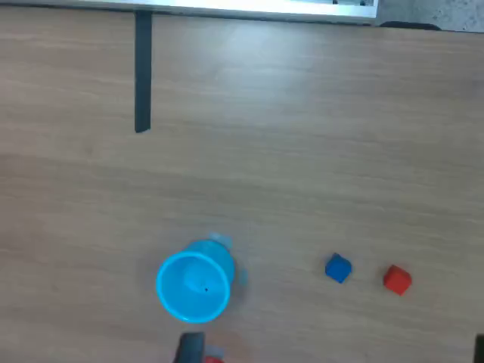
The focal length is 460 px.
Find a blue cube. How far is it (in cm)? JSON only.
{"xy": [338, 268], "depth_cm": 60.7}
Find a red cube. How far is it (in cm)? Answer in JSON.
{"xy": [397, 279], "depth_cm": 59.5}
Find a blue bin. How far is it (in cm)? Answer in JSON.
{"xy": [194, 284], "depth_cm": 67.7}
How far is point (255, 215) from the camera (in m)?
0.641
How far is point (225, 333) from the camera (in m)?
0.690
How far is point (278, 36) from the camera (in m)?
0.585
